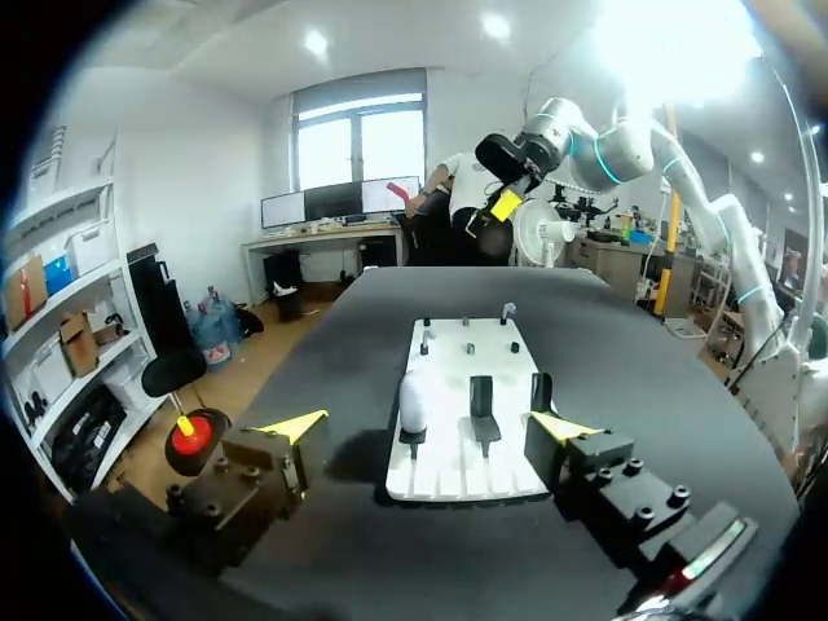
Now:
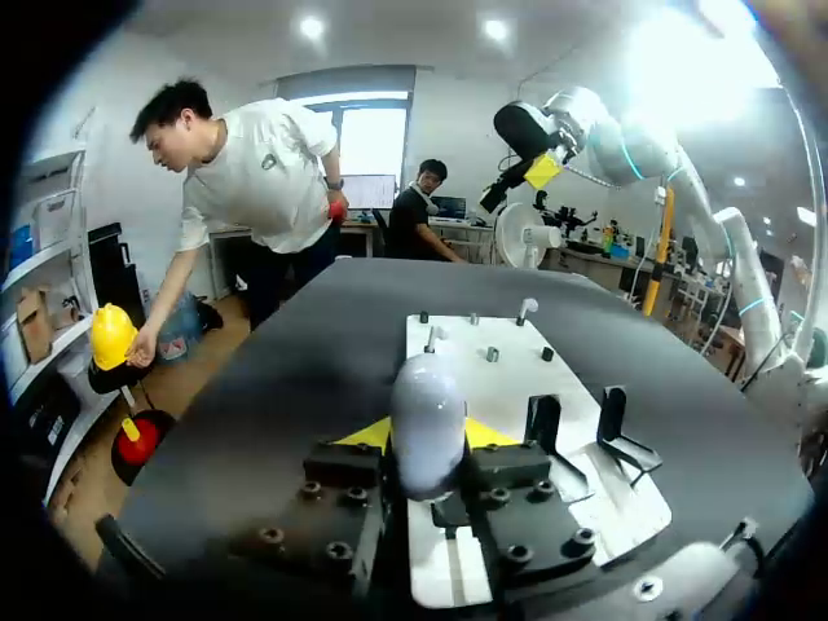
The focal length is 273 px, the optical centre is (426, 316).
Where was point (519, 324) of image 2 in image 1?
[502, 323]
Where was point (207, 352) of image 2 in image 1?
[249, 354]
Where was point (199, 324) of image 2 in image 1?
[241, 329]
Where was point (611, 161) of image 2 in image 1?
[589, 170]
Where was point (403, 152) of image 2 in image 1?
[423, 152]
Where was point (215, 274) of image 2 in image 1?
[252, 282]
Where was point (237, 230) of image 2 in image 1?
[269, 240]
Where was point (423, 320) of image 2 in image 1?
[426, 323]
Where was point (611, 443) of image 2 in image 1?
[537, 414]
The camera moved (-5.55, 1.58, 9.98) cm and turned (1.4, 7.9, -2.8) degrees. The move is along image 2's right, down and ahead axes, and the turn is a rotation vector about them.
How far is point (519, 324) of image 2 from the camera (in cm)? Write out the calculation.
Same point in image 1: (502, 323)
Lens distortion: small
With the camera's turn undone = (502, 323) rotated by (-1.4, -7.9, 2.8) degrees = (462, 332)
Disparity in x = 462 − 519 = -57 px
Pixels from centre = 462 − 426 = 36 px
Depth = (focal length × move right − pixels from centre × move ahead) ÷ disparity = (273 × (-5.55) − 36 × 9.98) ÷ (-57) = (-1515.15 − 359.28) ÷ (-57) = -1874.43 ÷ (-57) = 32.9 cm
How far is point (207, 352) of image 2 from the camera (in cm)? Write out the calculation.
Same point in image 1: (249, 354)
Lens distortion: too large to triangulate
Estimated depth ≈ 135.9 cm
